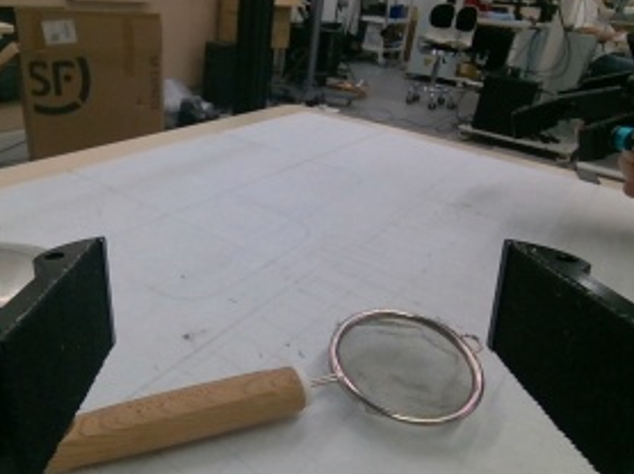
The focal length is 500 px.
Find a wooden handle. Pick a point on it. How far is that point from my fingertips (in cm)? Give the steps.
Where the fingertips would meet: pixel (295, 274), depth ≈ 11.4 cm
Wooden handle: pixel (176, 418), depth ≈ 19.0 cm
Forward = object depth - fingertip depth = 19.0 - 11.4 = 7.6 cm
Right of the fingertips ≈ -3.9 cm
Down from the fingertips ≈ 6.0 cm
Distance = √(forward² + right² + down²) = √(7.6² + (-3.9)² + 6.0²) = 10.4 cm
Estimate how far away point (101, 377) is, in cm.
22.8
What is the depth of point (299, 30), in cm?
330.1
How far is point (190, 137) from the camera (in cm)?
59.4
